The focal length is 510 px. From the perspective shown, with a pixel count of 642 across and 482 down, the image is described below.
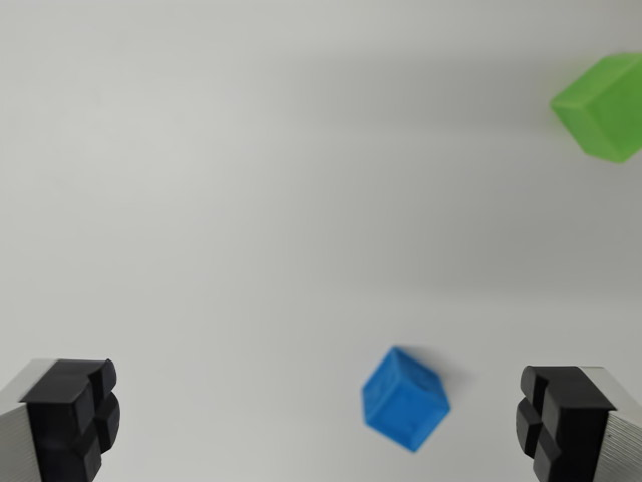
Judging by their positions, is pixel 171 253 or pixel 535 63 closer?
pixel 535 63

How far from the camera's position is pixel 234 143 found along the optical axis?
1.378 ft

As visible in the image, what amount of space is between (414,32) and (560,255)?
22.5 centimetres

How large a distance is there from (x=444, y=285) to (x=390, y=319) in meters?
0.058

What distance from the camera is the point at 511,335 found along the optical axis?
18.39 inches

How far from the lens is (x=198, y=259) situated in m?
0.448

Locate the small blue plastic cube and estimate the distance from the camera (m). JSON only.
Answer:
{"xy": [405, 399], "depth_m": 0.431}

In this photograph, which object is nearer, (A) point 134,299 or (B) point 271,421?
(A) point 134,299

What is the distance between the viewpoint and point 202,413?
1.614 feet

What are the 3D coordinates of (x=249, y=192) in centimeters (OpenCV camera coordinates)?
(-6.7, -4.3, 43.1)

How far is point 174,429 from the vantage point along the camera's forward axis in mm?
497

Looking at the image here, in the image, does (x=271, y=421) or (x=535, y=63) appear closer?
(x=535, y=63)

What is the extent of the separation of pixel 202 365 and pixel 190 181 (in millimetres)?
173

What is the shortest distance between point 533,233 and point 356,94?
19.2 centimetres

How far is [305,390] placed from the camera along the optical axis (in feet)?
1.590

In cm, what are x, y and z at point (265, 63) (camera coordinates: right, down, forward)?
(-5.0, -14.1, 40.3)

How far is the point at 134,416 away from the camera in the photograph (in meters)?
0.493

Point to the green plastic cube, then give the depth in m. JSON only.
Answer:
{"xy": [603, 106], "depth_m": 0.359}

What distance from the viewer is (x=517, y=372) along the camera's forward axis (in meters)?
0.478

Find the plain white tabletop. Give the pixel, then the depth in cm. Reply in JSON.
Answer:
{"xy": [251, 201], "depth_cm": 43.3}
